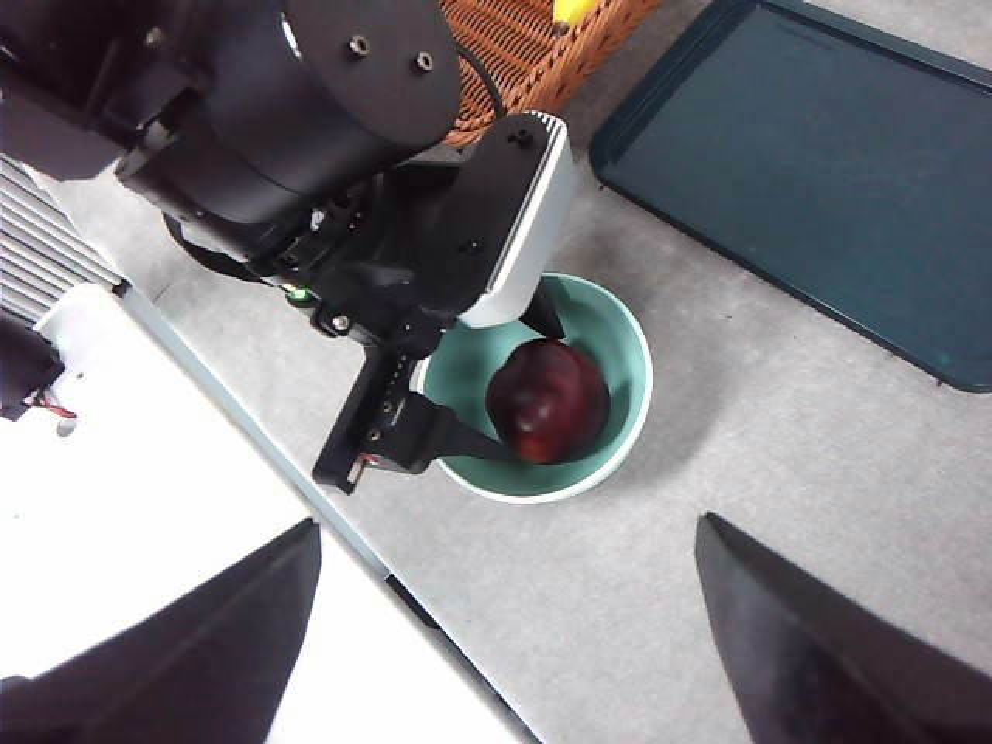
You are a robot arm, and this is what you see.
Say whether the plum near (546, 400) is left of the gripper. Write 1 for yes and 0 for no.
=> 0
How much approach distance remains between the fingertips and the plum near (546, 400) in centimeters?
=> 19.4
